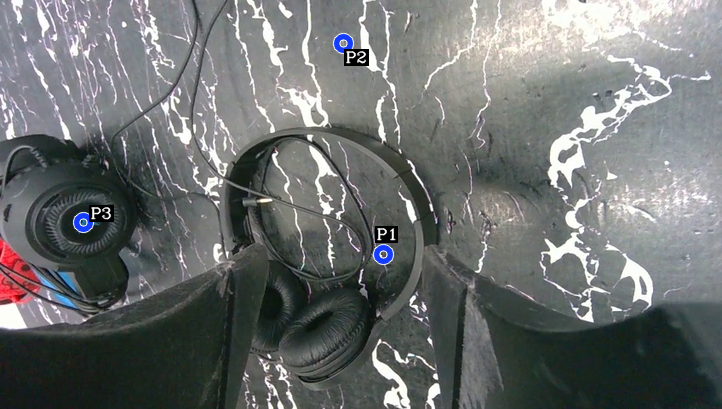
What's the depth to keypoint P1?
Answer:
roughly 26.0 centimeters
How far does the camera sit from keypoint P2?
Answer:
roughly 22.4 centimeters
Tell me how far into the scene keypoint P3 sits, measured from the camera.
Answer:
roughly 32.6 centimeters
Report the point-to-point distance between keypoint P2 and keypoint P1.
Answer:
roughly 14.0 centimeters
